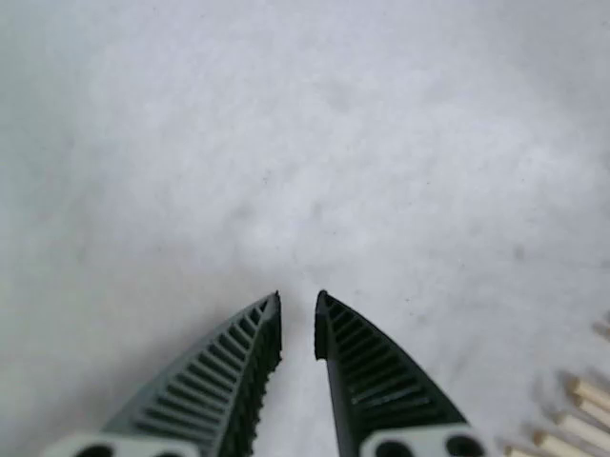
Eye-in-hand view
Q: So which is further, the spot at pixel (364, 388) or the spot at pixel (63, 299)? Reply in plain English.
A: The spot at pixel (63, 299) is farther.
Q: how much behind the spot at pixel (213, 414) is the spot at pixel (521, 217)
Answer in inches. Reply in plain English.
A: 2.9 inches farther.
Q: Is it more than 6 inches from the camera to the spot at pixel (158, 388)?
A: No.
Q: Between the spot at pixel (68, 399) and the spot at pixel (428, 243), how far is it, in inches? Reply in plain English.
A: About 4.8 inches apart.
